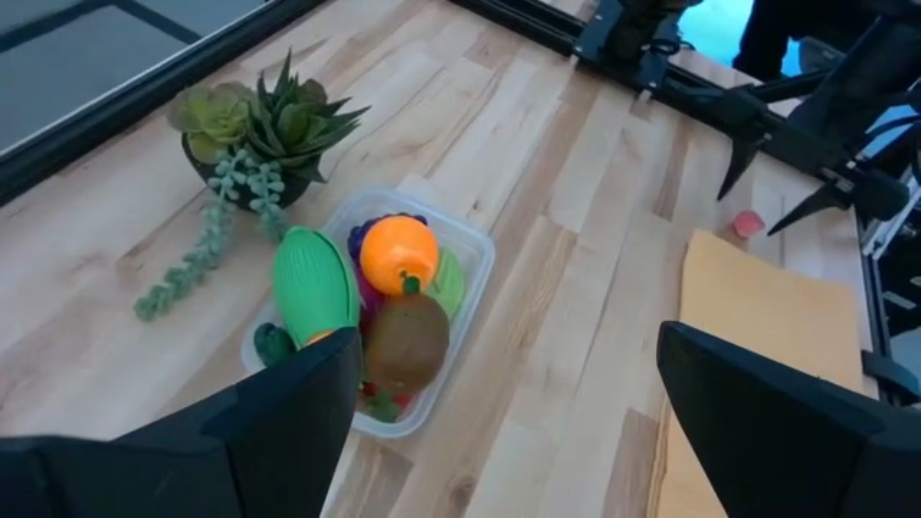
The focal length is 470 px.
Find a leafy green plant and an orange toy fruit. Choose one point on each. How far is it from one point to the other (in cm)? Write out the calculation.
Leafy green plant: at (209, 110), depth ≈ 33.8 cm
Orange toy fruit: at (397, 258), depth ≈ 29.7 cm
Offset in the image plane ≈ 18.1 cm
Depth offset = 33.8 − 29.7 = 4.1 cm
Straight-line distance = √(offset in the image plane² + depth offset²) = √(18.1² + 4.1²) = 18.6 cm
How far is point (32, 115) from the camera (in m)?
1.38
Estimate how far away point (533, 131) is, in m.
0.54
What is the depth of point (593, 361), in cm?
38.7
